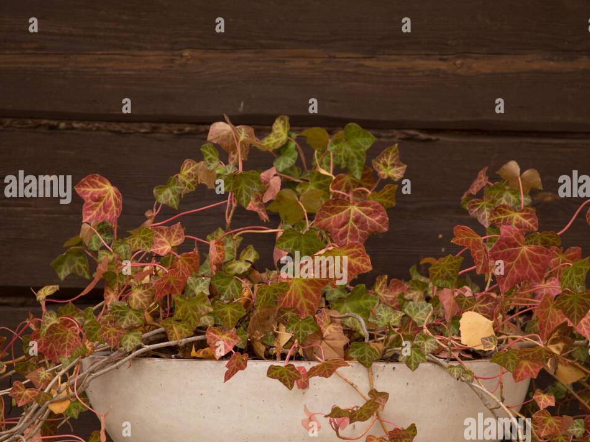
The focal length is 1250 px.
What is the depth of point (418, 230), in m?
1.491
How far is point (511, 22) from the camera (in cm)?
150.4
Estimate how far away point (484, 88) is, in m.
1.493
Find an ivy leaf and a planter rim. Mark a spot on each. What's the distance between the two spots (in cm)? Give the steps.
Ivy leaf: pixel (351, 220), depth ≈ 117.6 cm
Planter rim: pixel (280, 363), depth ≈ 116.4 cm
Difference in the image plane ≈ 15.0 cm
Depth difference = 117.6 - 116.4 = 1.2 cm
Straight-line distance = √(difference in the image plane² + depth difference²) = √(15.0² + 1.2²) = 15.0 cm
